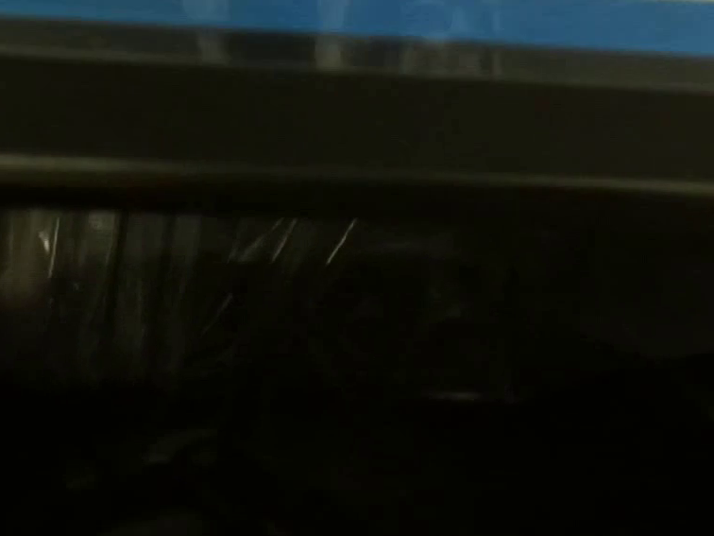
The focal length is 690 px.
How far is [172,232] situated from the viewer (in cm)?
48.7

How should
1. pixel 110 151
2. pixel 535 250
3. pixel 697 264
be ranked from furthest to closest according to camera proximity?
pixel 535 250 → pixel 697 264 → pixel 110 151

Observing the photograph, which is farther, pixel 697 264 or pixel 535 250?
pixel 535 250

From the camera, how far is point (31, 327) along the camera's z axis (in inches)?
16.47

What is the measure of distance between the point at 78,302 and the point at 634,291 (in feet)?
1.102

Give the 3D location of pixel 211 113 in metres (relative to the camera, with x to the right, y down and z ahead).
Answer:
(-0.023, -0.024, 0.109)

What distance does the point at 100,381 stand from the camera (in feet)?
1.561

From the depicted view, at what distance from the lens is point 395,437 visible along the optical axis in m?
0.502

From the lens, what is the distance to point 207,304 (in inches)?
19.35

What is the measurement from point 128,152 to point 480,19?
0.062 meters

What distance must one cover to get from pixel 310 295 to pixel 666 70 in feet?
1.298

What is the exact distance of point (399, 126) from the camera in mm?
113

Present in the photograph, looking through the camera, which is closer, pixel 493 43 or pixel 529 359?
pixel 493 43

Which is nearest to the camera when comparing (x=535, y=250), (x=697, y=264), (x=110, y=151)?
(x=110, y=151)

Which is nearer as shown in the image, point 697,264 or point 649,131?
point 649,131

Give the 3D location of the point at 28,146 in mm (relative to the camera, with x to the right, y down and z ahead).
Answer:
(-50, -18, 103)

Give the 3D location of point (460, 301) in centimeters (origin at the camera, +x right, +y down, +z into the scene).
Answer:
(7.7, 2.5, 52.0)

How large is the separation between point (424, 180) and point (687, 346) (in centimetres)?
27.0

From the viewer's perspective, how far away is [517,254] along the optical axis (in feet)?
1.678

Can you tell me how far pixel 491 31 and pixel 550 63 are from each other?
0.011 m

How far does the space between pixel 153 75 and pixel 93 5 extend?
15 mm

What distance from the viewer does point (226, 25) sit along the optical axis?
0.369 ft

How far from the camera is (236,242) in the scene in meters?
0.495
